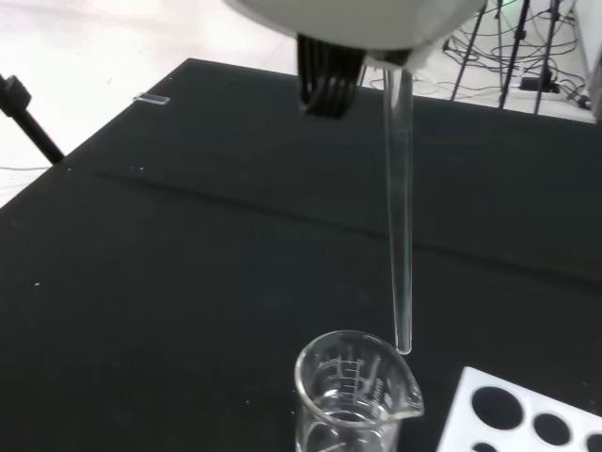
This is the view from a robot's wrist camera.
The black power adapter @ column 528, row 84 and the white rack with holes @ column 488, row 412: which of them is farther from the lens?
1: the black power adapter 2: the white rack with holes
1
